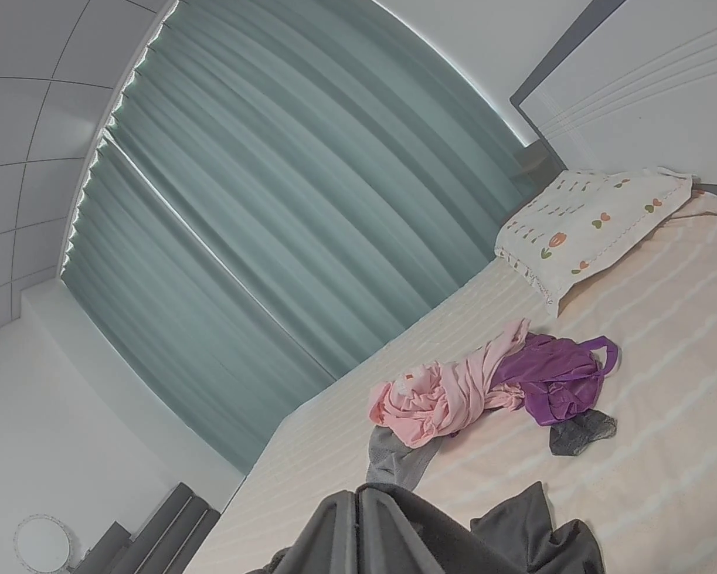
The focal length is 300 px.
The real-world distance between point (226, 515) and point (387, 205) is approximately 167 cm.
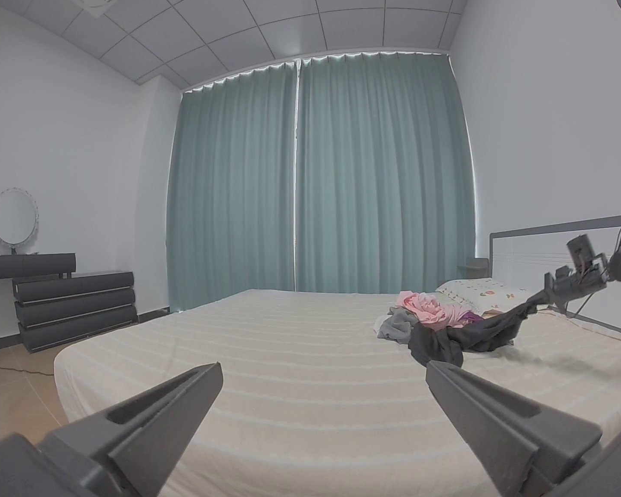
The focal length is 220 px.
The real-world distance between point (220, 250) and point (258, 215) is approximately 57 cm.
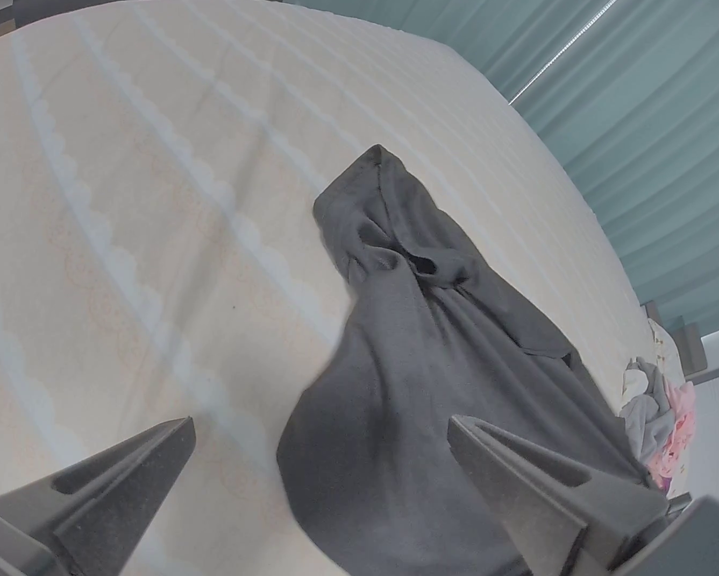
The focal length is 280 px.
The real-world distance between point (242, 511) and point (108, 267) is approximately 14 cm.
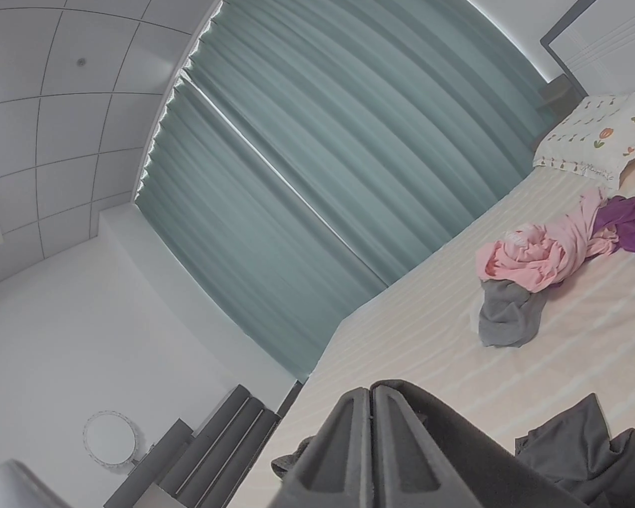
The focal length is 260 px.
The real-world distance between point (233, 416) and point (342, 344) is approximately 165 cm.
